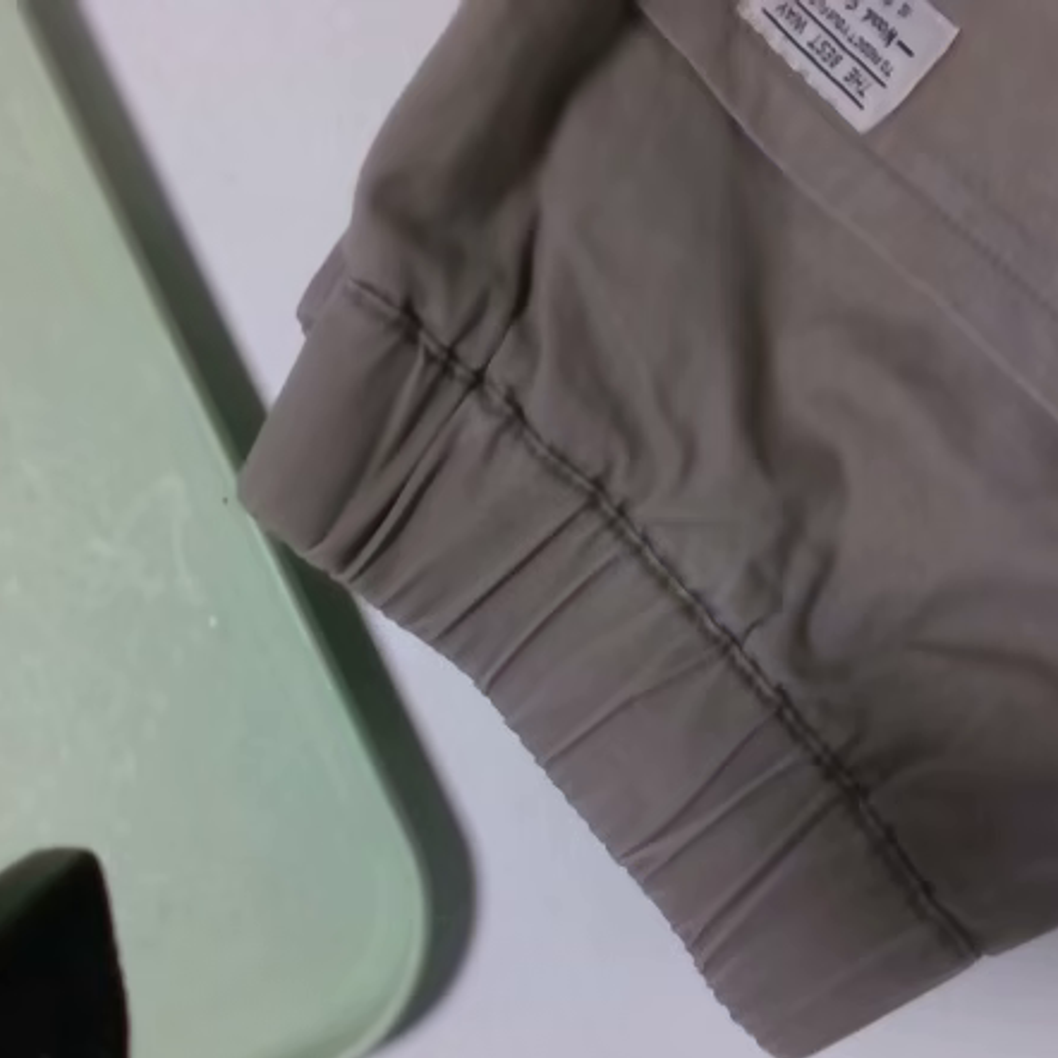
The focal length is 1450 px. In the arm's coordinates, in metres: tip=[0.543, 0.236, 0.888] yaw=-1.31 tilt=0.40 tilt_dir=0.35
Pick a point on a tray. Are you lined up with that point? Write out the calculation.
Tray: at (99, 669)
Where the gripper would land: (686, 749)
Gap right in the picture ≈ -0.115 m
Gap up in the picture ≈ 0.013 m
Picture right, in the arm's axes = (cos(yaw), sin(yaw)) = (cos(-1.31), sin(-1.31)) = (0.258, -0.966)
Picture up, in the arm's axes = (-sin(yaw), cos(yaw)) = (0.966, 0.258)
Move = gap right × picture right + gap up × picture up = -0.115 × (0.258, -0.966) + 0.013 × (0.966, 0.258) = (-0.017, 0.114) m
Goal = tip + move = (0.543, 0.236) + (-0.017, 0.114) = (0.526, 0.350) m
Length of the move = √((-0.017)² + 0.114²) = 0.115 m
Lined up (within 0.02 m)? 0.115 ≥ 0.02, so no
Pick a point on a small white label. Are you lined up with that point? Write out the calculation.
Small white label: at (860, 49)
Where the gripper would land: (686, 749)
Gap right in the picture ≈ 0.031 m
Gap up in the picture ≈ 0.122 m
Picture right, in the arm's axes = (cos(yaw), sin(yaw)) = (cos(-1.31), sin(-1.31)) = (0.258, -0.966)
Picture up, in the arm's axes = (-sin(yaw), cos(yaw)) = (0.966, 0.258)
Move = gap right × picture right + gap up × picture up = 0.031 × (0.258, -0.966) + 0.122 × (0.966, 0.258) = (0.126, 0.002) m
Goal = tip + move = (0.543, 0.236) + (0.126, 0.002) = (0.669, 0.238) m
Length of the move = √(0.126² + 0.002²) = 0.126 m
Lined up (within 0.02 m)? 0.126 ≥ 0.02, so no
